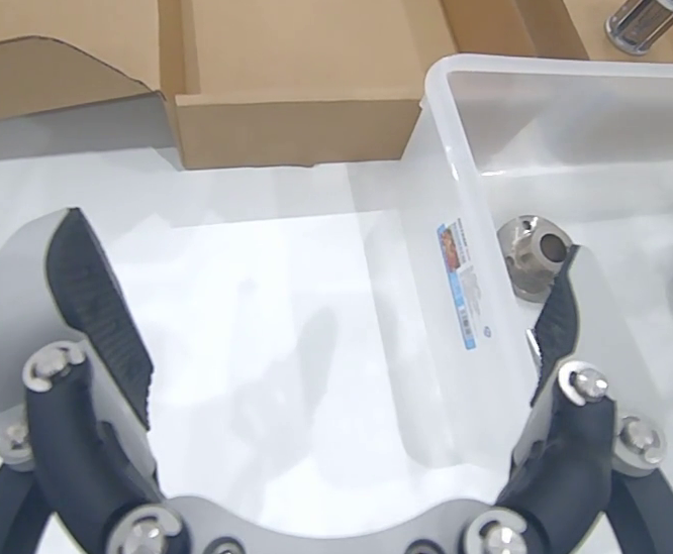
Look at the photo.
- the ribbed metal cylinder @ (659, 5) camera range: 35 cm
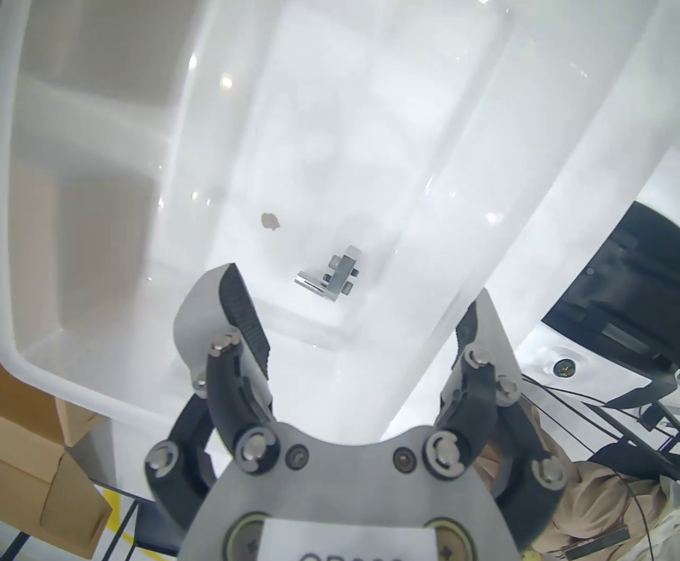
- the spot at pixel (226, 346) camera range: 9 cm
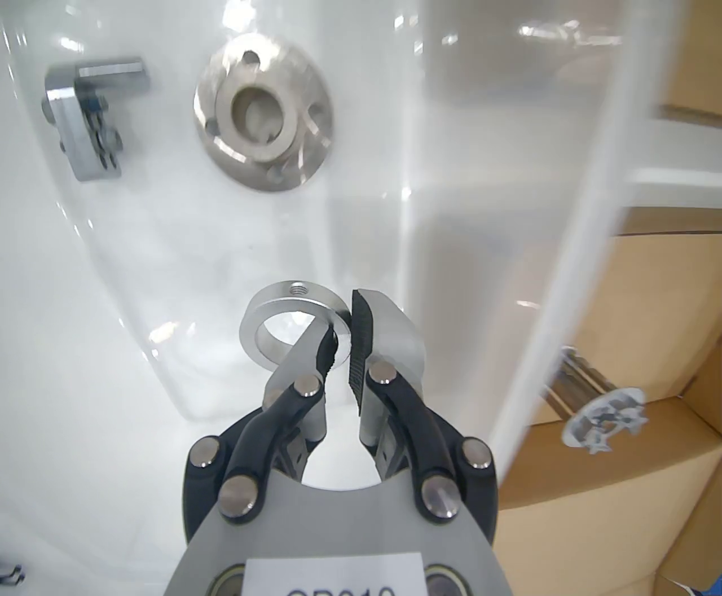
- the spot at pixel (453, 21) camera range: 11 cm
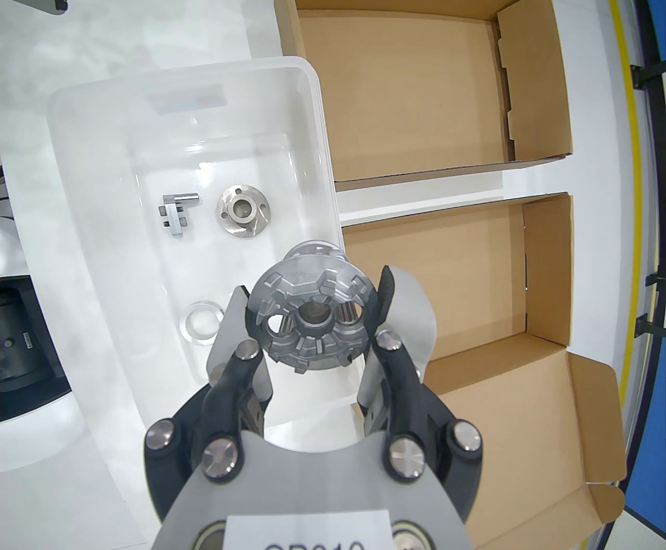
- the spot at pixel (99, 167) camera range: 21 cm
